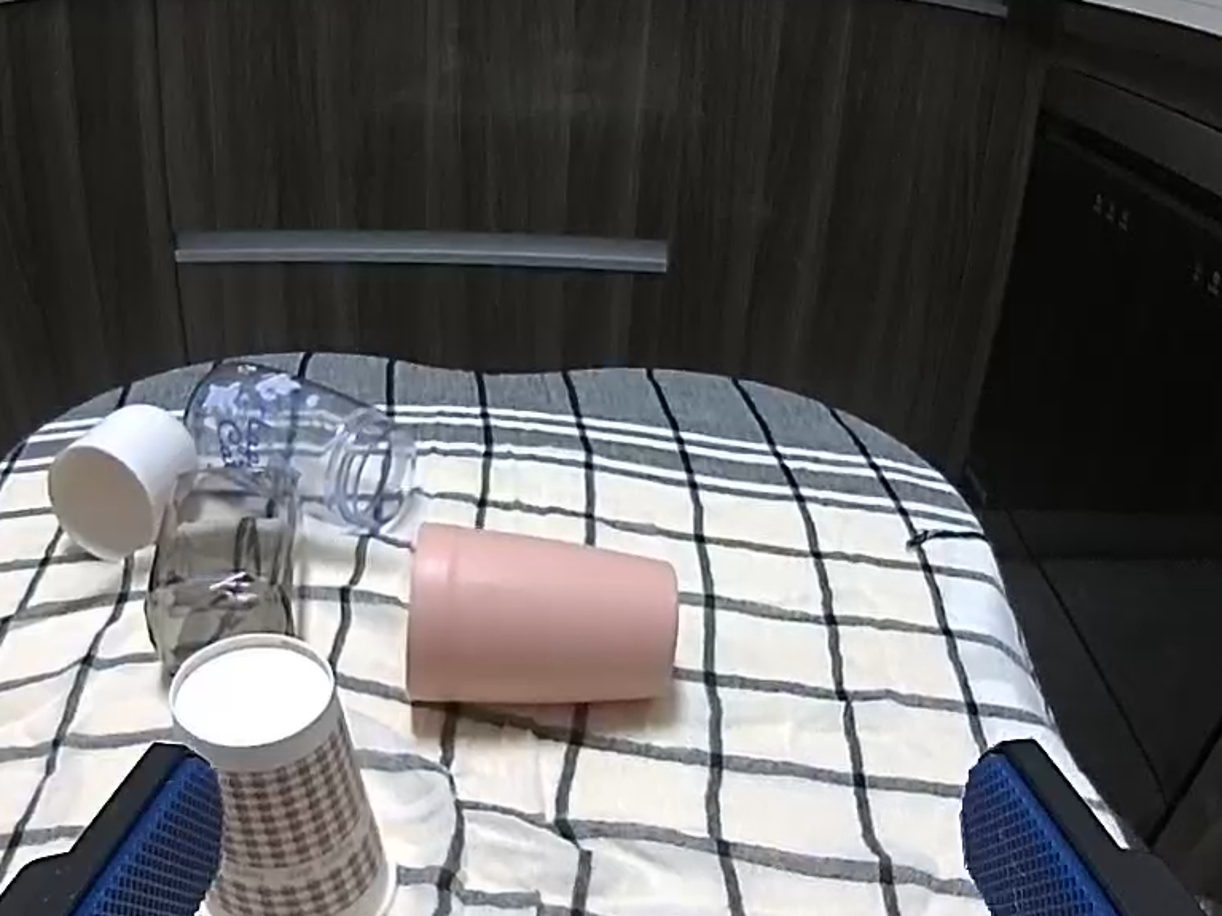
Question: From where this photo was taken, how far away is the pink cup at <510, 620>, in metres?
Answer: I'd say 0.373m.

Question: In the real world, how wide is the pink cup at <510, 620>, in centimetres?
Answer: It's about 6.5cm across.

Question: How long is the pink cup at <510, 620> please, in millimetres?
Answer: close to 104mm

